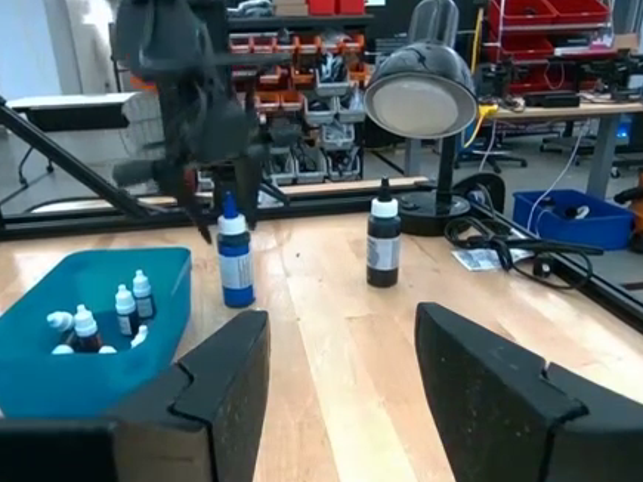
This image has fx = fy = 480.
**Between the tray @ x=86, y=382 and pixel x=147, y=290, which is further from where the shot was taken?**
pixel x=147, y=290

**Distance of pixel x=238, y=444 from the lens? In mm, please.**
about 71 millimetres

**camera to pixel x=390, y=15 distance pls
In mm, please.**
about 3331 millimetres

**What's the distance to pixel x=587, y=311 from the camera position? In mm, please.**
about 485 millimetres

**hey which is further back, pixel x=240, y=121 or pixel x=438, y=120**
pixel x=438, y=120

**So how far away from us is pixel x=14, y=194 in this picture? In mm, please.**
about 3029 millimetres

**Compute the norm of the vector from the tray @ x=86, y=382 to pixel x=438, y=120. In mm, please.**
about 442 millimetres

